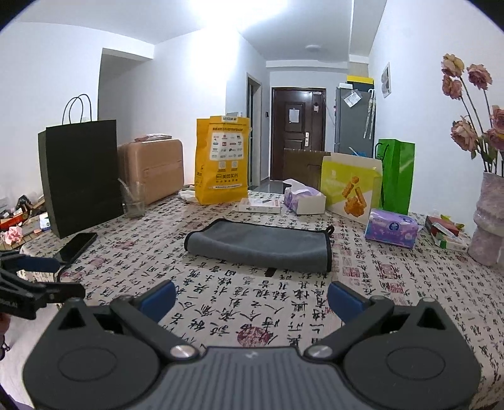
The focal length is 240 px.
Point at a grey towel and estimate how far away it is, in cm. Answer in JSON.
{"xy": [237, 242], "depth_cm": 50.2}
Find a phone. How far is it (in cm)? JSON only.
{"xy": [67, 255], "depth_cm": 41.9}
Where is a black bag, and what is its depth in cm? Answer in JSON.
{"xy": [77, 155], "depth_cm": 51.5}
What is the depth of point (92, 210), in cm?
60.2
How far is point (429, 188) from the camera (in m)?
1.04
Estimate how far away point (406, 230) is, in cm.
49.1
